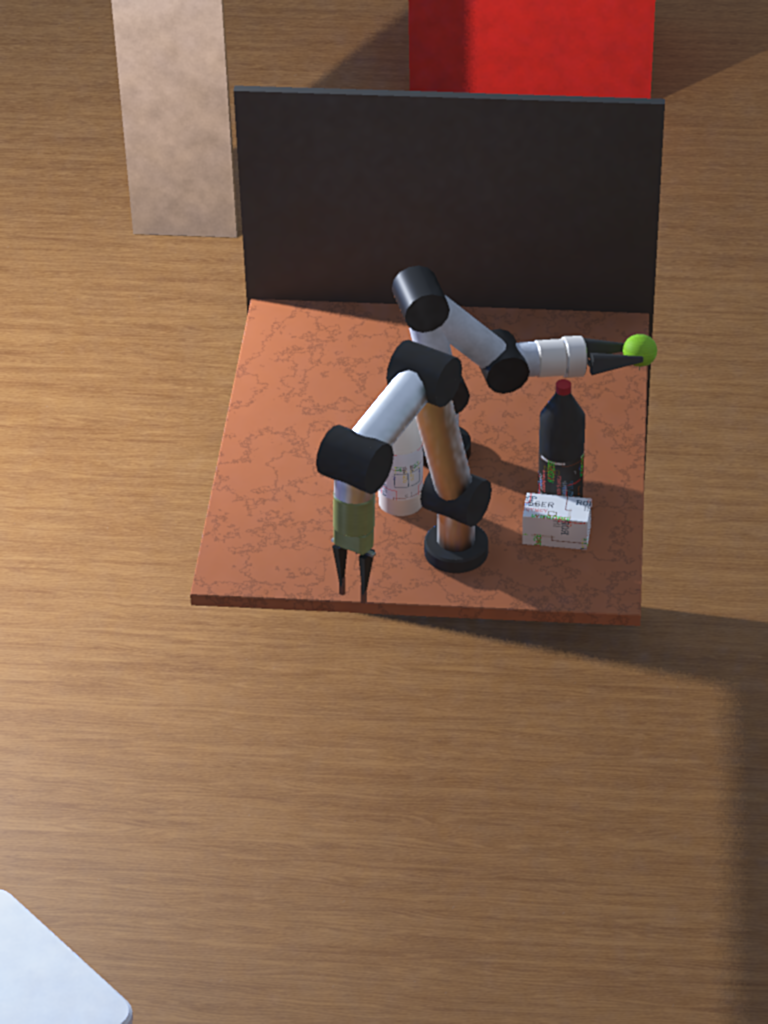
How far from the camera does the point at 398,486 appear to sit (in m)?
5.49

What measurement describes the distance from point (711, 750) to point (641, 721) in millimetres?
175

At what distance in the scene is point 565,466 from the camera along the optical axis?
542.4cm

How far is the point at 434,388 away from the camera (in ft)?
16.39

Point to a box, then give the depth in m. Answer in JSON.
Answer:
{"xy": [556, 521], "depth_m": 5.421}

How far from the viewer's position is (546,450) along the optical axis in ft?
17.76

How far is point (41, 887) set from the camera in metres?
5.98

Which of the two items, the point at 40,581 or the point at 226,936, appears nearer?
the point at 226,936

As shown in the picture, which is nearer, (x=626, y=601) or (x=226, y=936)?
(x=626, y=601)

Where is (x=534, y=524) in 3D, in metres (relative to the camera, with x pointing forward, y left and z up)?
(5.435, -0.289, -0.024)

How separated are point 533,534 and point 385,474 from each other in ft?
1.90

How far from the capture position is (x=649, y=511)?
22.520 ft

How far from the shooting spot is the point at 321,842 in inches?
238.60

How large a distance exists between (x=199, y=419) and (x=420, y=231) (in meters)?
1.39

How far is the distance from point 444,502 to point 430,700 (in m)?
1.15

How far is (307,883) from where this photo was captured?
597.2 centimetres

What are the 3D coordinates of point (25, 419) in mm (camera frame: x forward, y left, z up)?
(7181, 911, 235)

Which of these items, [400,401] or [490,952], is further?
[490,952]
